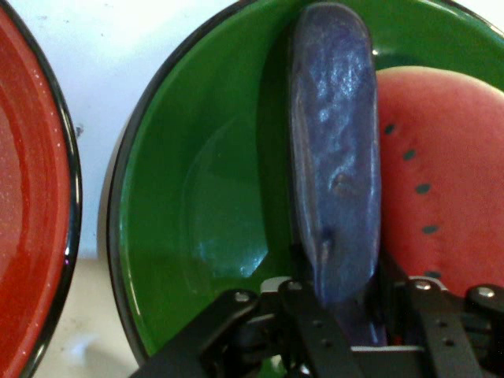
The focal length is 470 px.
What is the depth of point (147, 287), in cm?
18.0
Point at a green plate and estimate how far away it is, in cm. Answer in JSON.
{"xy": [168, 236], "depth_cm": 19.6}
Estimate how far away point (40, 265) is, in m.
0.17
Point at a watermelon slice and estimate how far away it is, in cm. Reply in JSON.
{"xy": [433, 165], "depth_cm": 20.5}
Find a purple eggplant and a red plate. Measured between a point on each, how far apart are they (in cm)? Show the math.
Purple eggplant: pixel (335, 150), depth ≈ 17.1 cm
Red plate: pixel (27, 236), depth ≈ 18.1 cm
Offset in the image plane ≈ 11.9 cm
Depth offset = 18.1 − 17.1 = 1.0 cm
Total distance = √(offset in the image plane² + depth offset²) = √(11.9² + 1.0²) = 11.9 cm
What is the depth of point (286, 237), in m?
0.21
